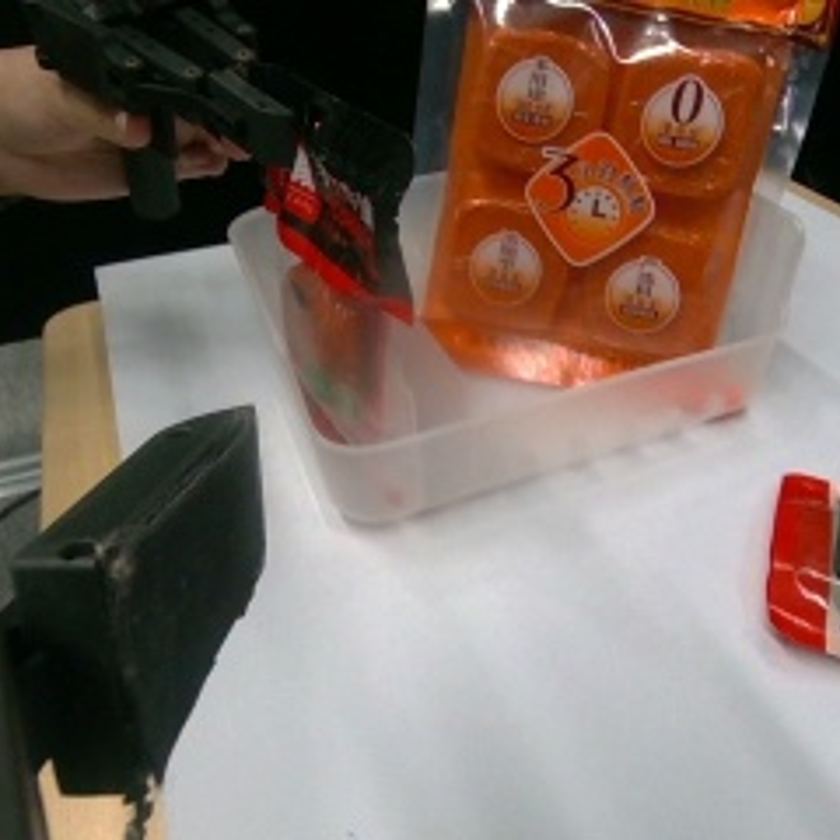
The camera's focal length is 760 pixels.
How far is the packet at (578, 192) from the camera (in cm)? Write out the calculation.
True size ~ 15.9 cm
Edges: (446, 192), (782, 192)
Size in pixels = 782 - 446 = 336 px
Distance from the camera = focal length * true size / size in pixels = 760 * 15.9 / 336 = 36.0 cm
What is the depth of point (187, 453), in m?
0.079
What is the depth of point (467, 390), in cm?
39.3
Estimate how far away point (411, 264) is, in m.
0.405
